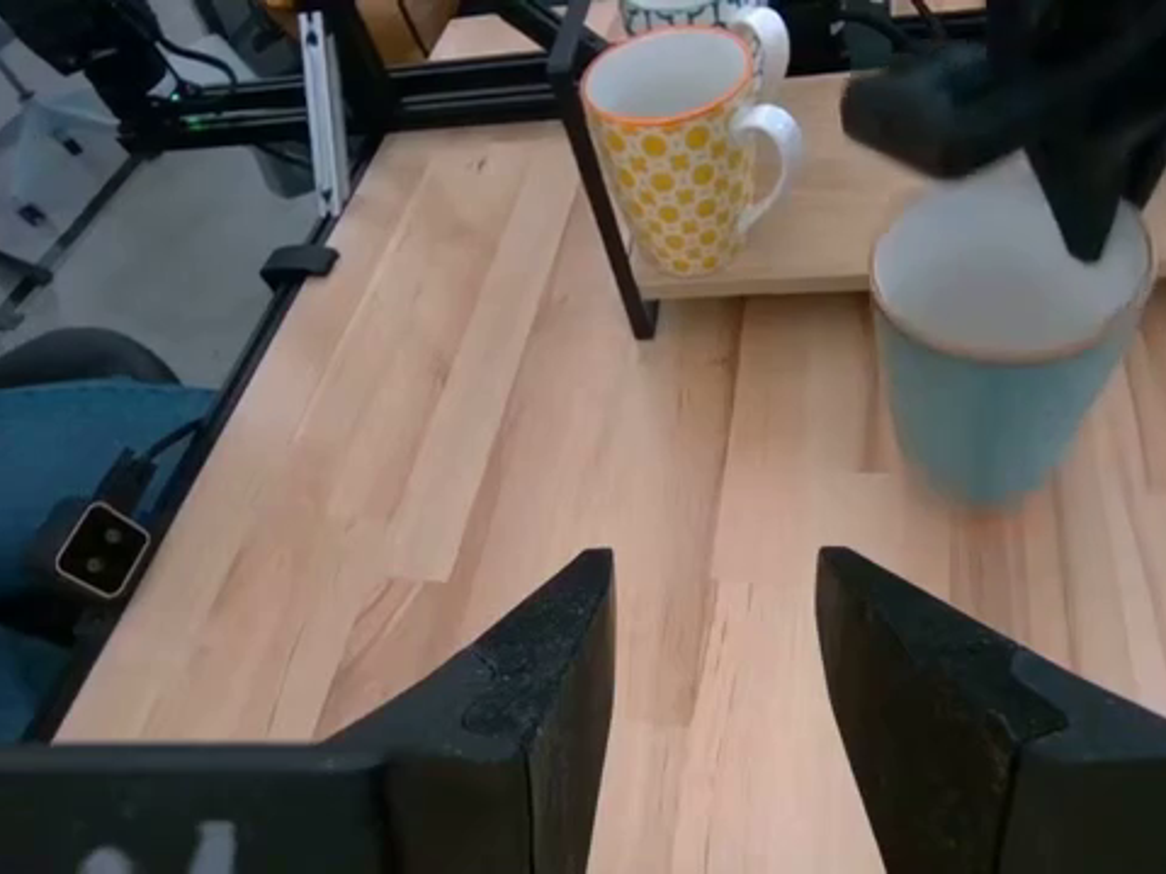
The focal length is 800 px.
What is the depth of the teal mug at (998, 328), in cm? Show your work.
True size ≈ 9.6 cm
Edge pixels: (873, 260), (1101, 384)
Size in pixels = sqrt((1101 - 873)^2 + (384 - 260)^2) = 260 px
Distance = focal length * true size / size in pixels = 800 * 9.6 / 260 = 29.5 cm
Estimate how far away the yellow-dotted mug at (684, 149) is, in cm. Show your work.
True size ≈ 8.7 cm
Edge pixels: (611, 182), (777, 108)
Size in pixels = sqrt((777 - 611)^2 + (182 - 108)^2) = 182 px
Distance = focal length * true size / size in pixels = 800 * 8.7 / 182 = 38.2 cm
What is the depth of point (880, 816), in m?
0.085
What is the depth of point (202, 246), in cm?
209.5
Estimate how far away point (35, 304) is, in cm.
209.6
